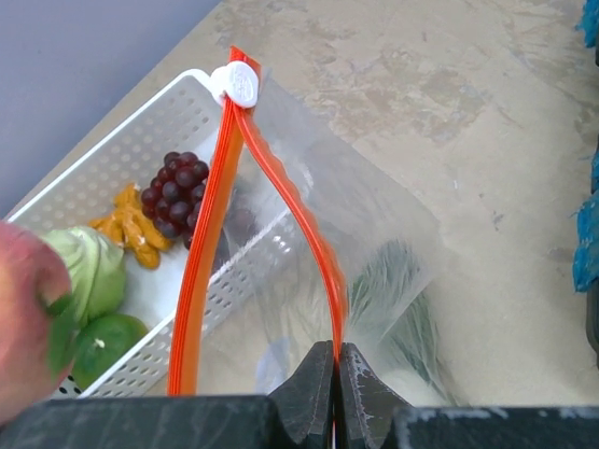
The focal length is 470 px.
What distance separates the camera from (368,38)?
1.811 ft

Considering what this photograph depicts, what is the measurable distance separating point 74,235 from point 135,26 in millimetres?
318

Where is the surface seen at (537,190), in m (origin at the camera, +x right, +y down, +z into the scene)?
(0.222, -0.032, 0.418)

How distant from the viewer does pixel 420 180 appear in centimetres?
45.8

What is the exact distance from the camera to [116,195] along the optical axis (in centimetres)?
53.2

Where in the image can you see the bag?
[367, 232]

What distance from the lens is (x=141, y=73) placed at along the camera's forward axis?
2.172ft

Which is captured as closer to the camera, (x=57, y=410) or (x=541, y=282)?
(x=57, y=410)

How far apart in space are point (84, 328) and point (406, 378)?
292 millimetres

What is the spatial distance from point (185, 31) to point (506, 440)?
0.719m

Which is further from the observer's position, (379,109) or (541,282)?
(379,109)

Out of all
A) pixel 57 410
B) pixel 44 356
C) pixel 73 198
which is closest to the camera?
pixel 57 410

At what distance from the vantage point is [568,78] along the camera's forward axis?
1.488 ft

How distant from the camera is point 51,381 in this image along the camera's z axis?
17.3 cm

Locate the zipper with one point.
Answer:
(206, 220)

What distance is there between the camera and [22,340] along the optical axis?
0.514ft

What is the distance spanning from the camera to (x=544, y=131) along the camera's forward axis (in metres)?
0.438

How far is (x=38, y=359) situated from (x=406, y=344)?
29.7cm

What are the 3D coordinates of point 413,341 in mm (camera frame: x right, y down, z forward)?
(98, 101, 393)
